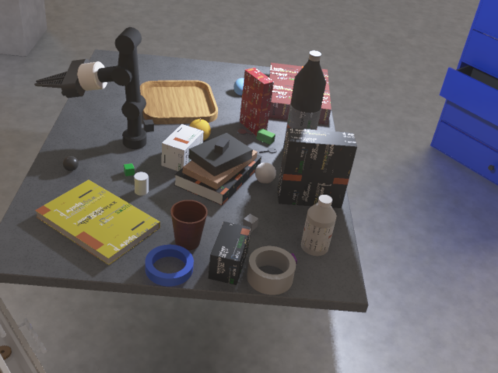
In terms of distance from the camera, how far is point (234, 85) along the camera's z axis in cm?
195.6

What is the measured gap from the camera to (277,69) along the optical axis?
6.679 feet

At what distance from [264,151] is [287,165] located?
26.8 centimetres

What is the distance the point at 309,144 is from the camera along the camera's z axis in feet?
4.656

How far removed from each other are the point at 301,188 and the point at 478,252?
1.256 m

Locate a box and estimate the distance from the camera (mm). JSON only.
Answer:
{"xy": [315, 166], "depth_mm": 1460}

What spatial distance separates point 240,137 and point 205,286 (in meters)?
0.616

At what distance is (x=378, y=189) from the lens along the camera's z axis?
8.869 ft

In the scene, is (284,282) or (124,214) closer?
(284,282)

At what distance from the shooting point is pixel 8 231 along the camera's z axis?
4.419 ft

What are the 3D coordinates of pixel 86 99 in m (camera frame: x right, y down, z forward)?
(-0.512, -0.274, 1.853)

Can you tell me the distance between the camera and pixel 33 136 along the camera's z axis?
276.3cm

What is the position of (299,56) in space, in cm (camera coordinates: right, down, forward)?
(32.9, -84.2, 379.1)

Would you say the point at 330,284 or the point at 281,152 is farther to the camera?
the point at 281,152

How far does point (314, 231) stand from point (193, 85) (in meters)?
0.850

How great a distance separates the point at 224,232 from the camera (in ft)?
4.296

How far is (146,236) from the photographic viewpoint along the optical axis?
138.0 centimetres
